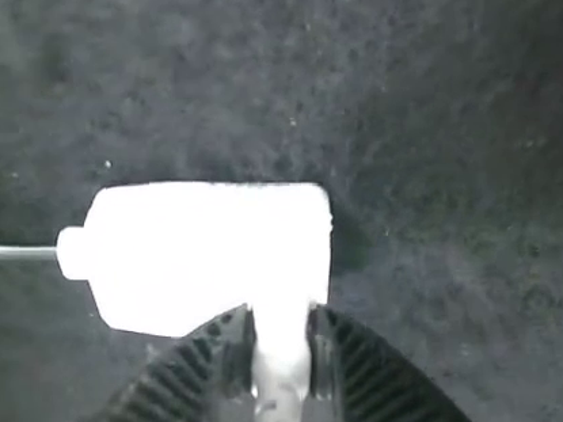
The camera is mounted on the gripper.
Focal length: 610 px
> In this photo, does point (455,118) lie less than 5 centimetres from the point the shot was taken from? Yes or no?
no
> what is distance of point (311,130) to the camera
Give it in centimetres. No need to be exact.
around 12 centimetres
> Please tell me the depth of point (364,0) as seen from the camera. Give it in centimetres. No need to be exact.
around 10 centimetres
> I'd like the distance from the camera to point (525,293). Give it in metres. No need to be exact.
around 0.14 metres
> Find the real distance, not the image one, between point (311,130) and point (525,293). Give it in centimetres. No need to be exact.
around 6 centimetres
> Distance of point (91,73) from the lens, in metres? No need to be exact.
around 0.11 metres
